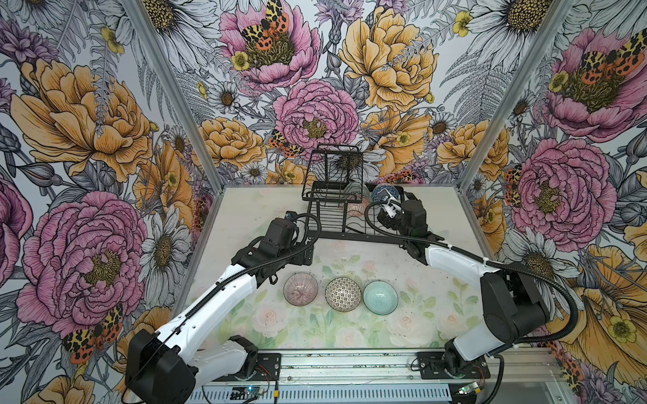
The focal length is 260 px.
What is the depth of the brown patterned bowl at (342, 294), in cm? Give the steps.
Endpoints: (324, 294), (361, 294)
Actual size ≈ 12.2 cm
Size in pixels = 361 - 324 = 37 px
Distance = focal length · actual size / size in pixels = 260 · 12.2 / 37 = 85.7 cm
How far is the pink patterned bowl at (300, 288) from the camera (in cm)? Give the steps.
Endpoints: (288, 300), (312, 276)
Actual size ≈ 11.3 cm
Size in pixels = √((312 - 288)² + (300 - 276)²) = 34 px
Distance = focal length · actual size / size in pixels = 260 · 11.3 / 34 = 86.4 cm
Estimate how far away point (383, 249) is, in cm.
102.0
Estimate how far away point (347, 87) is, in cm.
92.0
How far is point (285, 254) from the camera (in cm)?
65.0
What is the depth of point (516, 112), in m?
0.927
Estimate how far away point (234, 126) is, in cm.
103.5
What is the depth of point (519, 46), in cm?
82.3
